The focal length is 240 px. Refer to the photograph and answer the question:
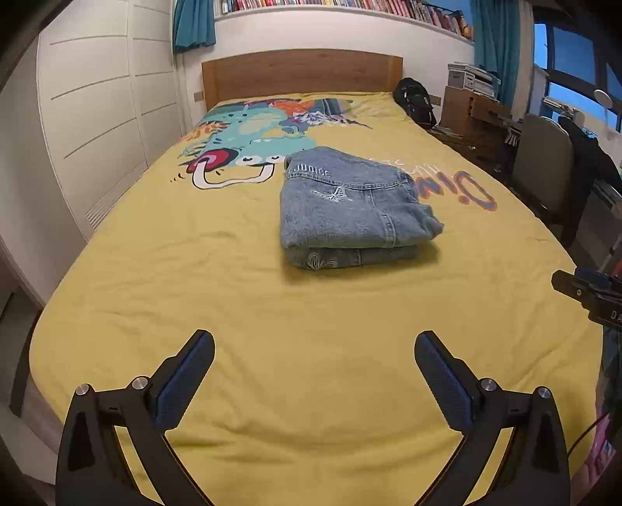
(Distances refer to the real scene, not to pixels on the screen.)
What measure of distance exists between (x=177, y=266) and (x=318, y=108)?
138.7 centimetres

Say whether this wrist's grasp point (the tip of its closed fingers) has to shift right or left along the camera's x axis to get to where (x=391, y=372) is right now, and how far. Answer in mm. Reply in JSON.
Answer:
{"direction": "right", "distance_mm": 108}

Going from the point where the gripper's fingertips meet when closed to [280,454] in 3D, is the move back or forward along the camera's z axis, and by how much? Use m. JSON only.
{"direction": "forward", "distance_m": 0.072}

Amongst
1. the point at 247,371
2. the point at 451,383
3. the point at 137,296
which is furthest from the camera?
the point at 137,296

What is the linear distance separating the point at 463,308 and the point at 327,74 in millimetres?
1883

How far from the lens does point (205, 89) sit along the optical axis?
1.470 metres

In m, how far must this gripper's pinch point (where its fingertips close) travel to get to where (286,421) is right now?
0.181

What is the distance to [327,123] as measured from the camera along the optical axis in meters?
1.152

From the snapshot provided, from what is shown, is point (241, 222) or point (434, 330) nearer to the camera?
point (434, 330)

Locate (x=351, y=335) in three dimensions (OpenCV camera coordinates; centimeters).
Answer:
(5.7, 10.3, 33.4)

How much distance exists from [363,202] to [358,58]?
1736 mm

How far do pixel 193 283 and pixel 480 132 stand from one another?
7.121 ft

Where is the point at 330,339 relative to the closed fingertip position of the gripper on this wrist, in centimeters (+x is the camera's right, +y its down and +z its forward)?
(2.7, 7.4, 20.1)

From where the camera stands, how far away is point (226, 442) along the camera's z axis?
0.206 meters

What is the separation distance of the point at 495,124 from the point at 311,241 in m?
2.040

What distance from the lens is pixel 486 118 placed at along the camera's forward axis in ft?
4.155

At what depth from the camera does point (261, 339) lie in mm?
333

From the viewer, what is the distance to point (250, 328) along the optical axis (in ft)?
1.128

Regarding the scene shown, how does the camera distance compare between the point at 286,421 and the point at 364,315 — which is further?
the point at 364,315

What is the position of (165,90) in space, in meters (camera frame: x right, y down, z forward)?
(-1.151, -1.358, 1.266)

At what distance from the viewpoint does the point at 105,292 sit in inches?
14.74

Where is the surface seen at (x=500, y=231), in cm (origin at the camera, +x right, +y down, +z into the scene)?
(50.9, -8.5, 50.3)

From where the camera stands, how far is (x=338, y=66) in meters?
1.400

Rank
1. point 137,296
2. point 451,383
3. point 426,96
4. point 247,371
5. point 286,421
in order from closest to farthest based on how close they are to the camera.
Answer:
1. point 451,383
2. point 286,421
3. point 247,371
4. point 137,296
5. point 426,96

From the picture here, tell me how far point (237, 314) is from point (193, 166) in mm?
706

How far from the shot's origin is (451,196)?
0.614 m
